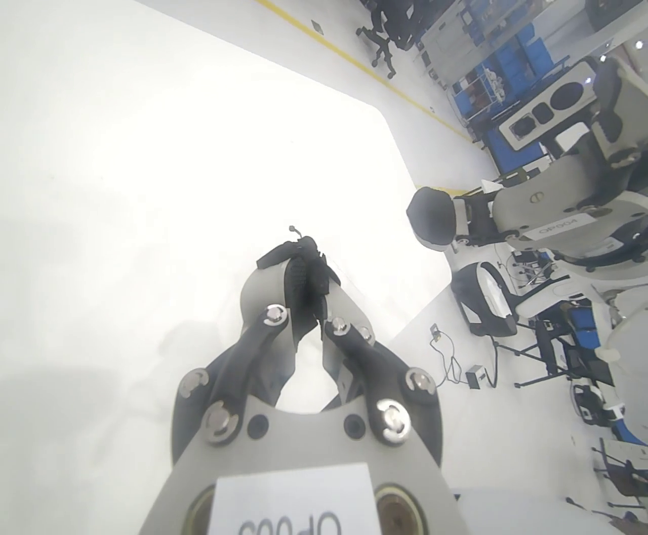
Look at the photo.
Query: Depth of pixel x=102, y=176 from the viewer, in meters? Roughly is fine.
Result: 0.22m
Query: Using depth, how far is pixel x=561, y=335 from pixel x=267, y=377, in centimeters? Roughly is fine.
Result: 410cm
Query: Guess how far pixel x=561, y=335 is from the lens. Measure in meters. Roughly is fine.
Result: 2.73m
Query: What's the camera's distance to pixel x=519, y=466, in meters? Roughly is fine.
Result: 2.01m
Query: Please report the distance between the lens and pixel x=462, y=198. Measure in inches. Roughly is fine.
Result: 8in
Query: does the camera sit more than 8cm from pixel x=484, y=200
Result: yes
